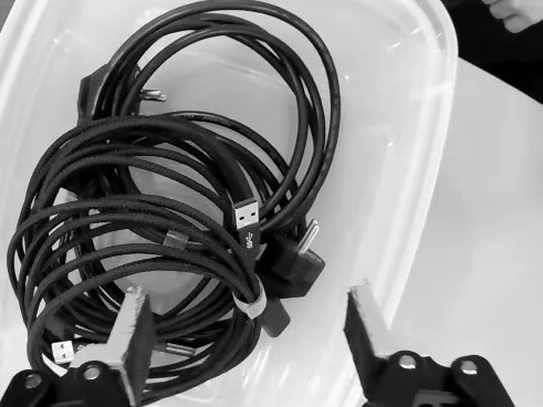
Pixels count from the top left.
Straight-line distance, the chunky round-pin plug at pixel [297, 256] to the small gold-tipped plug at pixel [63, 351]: 14.8 cm.
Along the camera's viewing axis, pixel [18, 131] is 17.7 cm out.
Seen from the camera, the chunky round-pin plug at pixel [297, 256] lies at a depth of 22.5 cm.
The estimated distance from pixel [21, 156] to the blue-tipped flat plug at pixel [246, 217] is 12.9 cm.
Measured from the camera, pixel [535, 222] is 31.3 cm away.
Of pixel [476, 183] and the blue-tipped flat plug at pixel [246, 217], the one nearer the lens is the blue-tipped flat plug at pixel [246, 217].
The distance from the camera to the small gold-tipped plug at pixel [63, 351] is 20.0 cm.
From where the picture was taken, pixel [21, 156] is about 18.8 cm away.
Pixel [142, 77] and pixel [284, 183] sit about 10.5 cm from each other.
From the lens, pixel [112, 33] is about 23.5 cm away.
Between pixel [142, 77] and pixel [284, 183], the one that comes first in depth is pixel [142, 77].
